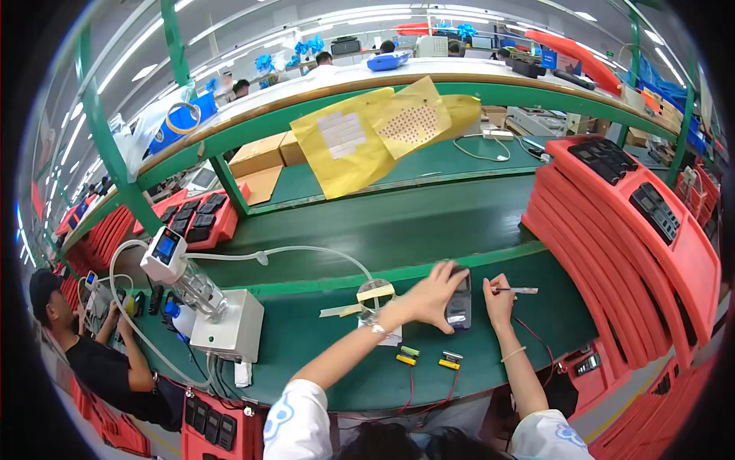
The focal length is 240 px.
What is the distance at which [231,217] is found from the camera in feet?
2.531

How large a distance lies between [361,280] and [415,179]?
437 millimetres

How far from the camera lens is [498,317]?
410mm

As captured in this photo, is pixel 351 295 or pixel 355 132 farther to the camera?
pixel 351 295

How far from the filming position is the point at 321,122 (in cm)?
32.6

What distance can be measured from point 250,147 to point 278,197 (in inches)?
15.16

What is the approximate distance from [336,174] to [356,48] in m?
2.799

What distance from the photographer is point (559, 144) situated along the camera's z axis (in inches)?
14.69

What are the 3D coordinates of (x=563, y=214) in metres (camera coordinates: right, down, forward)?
(0.454, -0.034, 0.445)

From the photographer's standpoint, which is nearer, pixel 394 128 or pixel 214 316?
pixel 394 128

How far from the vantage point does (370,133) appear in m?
0.349

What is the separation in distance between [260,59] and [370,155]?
2985 millimetres

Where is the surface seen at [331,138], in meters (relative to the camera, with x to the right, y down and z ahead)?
(-0.075, -0.141, 0.348)

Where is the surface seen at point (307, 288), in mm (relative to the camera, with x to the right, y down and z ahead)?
(-187, 158, 585)

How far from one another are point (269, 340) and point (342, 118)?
1.678ft

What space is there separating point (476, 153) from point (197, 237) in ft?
3.886

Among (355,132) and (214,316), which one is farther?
(214,316)

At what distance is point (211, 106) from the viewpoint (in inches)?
16.87

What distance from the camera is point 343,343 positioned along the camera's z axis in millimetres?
335

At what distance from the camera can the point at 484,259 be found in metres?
0.516

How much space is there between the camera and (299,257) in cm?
147.9
